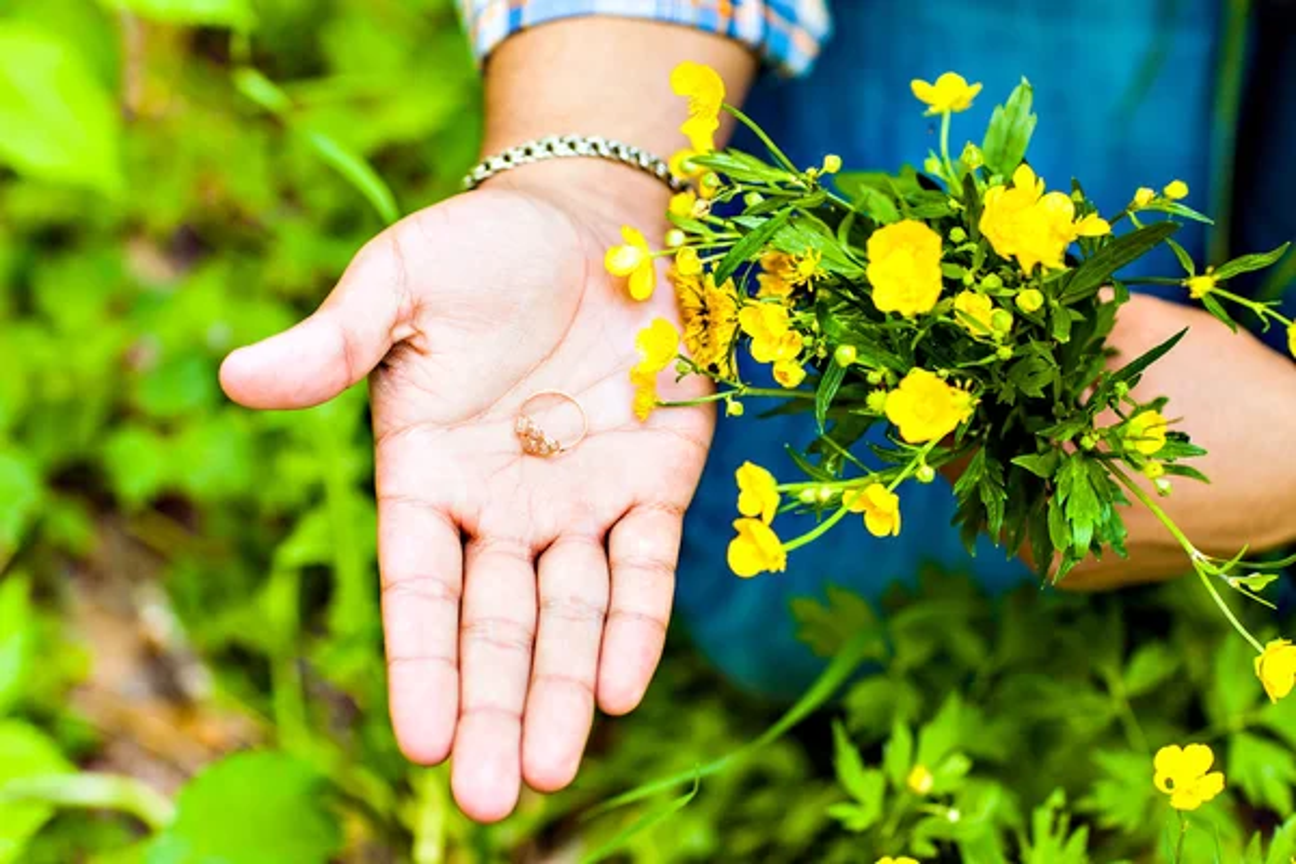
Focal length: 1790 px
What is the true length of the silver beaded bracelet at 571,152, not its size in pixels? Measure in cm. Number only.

6.4

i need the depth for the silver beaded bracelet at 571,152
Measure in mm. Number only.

522

